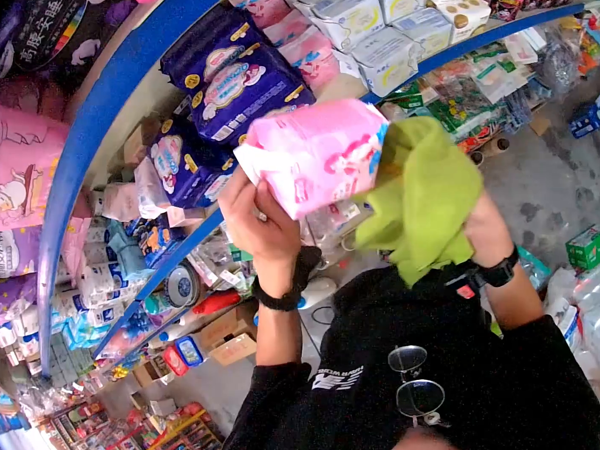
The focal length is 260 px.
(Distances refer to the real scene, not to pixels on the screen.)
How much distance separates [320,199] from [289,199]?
0.028 metres

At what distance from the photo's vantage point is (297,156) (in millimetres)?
191

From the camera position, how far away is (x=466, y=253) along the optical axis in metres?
0.244

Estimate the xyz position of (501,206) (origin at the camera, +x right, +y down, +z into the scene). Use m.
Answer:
(1.003, -0.106, 1.023)

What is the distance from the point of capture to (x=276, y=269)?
29.2 centimetres

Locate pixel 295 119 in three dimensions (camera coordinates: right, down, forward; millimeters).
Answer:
(-6, -86, 201)

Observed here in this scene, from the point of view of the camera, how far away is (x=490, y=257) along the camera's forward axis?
246 millimetres

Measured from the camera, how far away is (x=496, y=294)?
262mm

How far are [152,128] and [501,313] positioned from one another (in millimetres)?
694

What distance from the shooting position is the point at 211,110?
0.373 metres

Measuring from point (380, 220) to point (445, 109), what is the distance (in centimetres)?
57.2

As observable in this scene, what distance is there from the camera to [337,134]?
7.69 inches

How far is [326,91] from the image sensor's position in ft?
1.465

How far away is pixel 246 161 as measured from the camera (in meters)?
0.204

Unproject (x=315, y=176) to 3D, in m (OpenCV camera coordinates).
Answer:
(0.012, -0.039, 0.209)

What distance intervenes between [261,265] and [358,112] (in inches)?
7.68
